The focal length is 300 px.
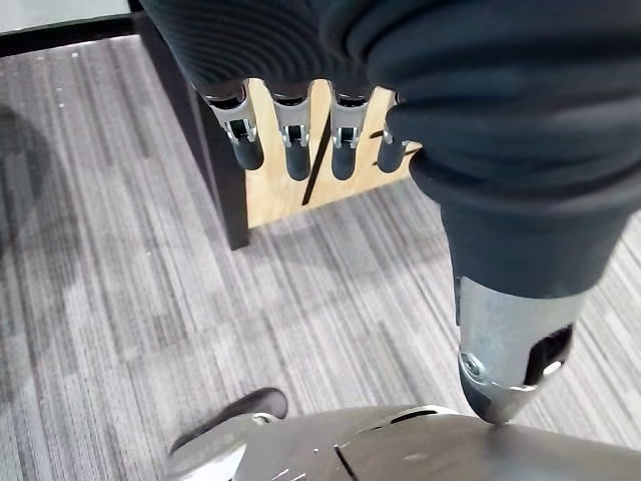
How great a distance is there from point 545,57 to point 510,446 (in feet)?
0.40

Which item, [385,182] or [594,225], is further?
[385,182]

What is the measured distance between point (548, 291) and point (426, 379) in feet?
1.86

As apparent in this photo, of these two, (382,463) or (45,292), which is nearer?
(382,463)

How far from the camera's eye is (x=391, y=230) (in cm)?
67.8

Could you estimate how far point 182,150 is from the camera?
0.65 m

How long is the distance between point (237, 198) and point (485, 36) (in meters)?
0.45

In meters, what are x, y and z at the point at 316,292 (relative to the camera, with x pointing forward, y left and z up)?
(0.596, 0.022, -0.084)

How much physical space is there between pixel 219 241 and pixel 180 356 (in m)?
0.22

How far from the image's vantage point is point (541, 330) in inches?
3.26

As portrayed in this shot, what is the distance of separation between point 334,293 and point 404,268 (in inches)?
6.56

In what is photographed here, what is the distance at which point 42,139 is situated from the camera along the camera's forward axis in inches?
23.78

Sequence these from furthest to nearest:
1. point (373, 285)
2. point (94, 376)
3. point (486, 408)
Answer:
point (373, 285)
point (94, 376)
point (486, 408)

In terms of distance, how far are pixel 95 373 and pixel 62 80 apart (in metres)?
0.64

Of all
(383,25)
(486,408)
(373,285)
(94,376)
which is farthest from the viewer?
(373,285)

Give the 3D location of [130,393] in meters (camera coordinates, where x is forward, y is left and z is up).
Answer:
(0.473, 0.309, -0.224)

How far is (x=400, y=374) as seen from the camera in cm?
56.7

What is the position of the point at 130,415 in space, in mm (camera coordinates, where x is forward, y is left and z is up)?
(463, 303, -254)

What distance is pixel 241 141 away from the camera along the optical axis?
0.15 meters

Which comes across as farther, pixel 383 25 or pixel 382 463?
pixel 382 463

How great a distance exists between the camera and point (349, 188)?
2.031ft

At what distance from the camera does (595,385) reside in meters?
0.63

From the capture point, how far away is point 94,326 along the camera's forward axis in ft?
1.63
